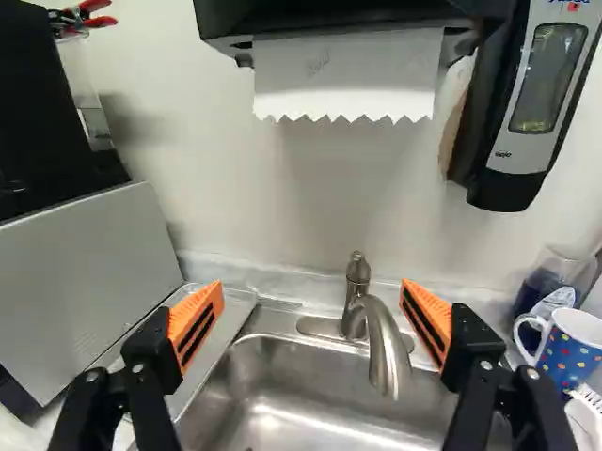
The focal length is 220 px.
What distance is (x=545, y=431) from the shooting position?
77 mm

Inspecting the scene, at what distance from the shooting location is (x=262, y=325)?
543 mm

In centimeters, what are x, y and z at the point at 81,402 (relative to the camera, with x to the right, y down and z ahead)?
(-9.4, 6.9, 8.9)

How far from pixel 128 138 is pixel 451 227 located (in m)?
0.780

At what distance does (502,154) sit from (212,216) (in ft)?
1.987

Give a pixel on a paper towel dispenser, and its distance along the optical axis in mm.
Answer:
[347,65], 230 mm

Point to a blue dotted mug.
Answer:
(568,346)

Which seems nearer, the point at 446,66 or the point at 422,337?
the point at 422,337

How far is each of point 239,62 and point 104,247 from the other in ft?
1.352

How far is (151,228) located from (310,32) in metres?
0.512

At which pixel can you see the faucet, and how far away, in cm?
(376, 338), 27.9 cm

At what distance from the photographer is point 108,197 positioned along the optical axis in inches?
16.68

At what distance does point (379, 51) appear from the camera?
8.67 inches

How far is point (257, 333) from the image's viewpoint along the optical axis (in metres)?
0.525

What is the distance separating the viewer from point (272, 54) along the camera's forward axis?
24.3 centimetres

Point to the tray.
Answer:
(230, 324)

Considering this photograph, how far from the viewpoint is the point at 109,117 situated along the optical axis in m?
0.535

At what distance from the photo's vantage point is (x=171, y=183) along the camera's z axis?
57.9 cm

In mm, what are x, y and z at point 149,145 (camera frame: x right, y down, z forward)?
(-392, -222, 543)

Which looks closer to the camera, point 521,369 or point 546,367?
point 521,369
